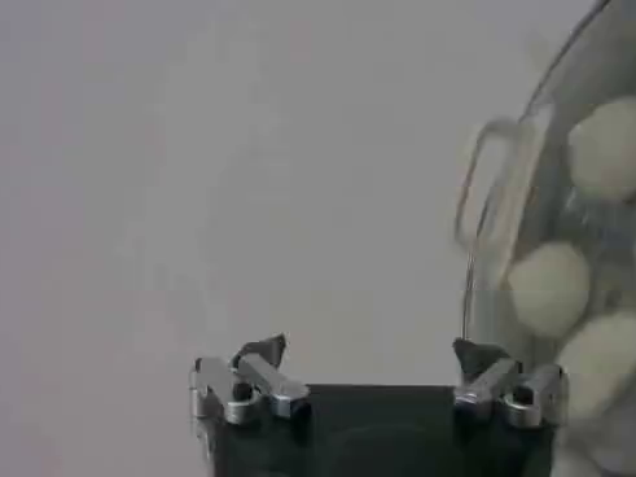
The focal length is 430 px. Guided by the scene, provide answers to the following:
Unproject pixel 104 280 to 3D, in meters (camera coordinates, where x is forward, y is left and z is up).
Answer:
(0.599, 0.288, -0.057)

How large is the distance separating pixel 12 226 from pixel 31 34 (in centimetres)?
26.5

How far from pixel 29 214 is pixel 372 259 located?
48.1 cm

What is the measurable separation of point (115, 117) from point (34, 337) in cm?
32.3

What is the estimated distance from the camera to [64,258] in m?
0.613

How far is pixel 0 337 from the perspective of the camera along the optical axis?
0.618 metres

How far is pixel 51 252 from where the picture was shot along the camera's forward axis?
0.616m

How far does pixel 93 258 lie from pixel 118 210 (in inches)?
2.98

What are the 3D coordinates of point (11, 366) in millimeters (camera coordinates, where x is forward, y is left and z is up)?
(616, 420, -175)

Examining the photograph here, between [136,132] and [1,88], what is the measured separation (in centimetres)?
21.5

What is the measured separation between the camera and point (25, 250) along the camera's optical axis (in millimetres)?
620

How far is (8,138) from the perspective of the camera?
62.5 cm

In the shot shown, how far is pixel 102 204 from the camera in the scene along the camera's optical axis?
0.598m

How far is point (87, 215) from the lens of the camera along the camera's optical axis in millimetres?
604

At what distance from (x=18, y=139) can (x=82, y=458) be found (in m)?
0.445

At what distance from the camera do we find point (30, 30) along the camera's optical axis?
614 mm

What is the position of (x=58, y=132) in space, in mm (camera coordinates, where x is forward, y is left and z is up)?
(613, 356, 146)

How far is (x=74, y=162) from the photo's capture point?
23.93 inches

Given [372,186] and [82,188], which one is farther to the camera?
[82,188]
